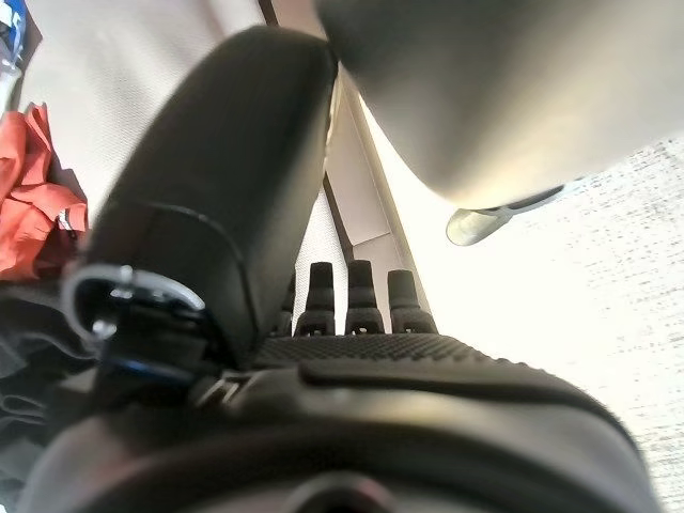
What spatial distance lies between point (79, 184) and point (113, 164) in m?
0.05

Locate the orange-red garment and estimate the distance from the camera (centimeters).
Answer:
[32,198], 33.9 centimeters

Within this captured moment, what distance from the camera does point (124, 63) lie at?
0.36 meters

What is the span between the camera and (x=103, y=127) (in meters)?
0.36

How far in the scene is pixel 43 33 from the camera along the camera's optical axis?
0.36 m

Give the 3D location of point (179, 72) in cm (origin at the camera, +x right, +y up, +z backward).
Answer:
(-15.6, 20.7, -37.0)

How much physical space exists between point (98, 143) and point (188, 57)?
0.468 feet

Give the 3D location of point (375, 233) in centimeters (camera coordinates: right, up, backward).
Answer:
(8.8, 2.9, -47.0)

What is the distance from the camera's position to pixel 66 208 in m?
0.35

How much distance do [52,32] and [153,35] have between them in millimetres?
113

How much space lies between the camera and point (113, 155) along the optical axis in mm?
356

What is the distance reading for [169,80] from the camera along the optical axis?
36.5cm

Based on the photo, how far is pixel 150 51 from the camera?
363 mm

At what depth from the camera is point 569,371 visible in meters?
0.59

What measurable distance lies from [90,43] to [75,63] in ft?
0.09
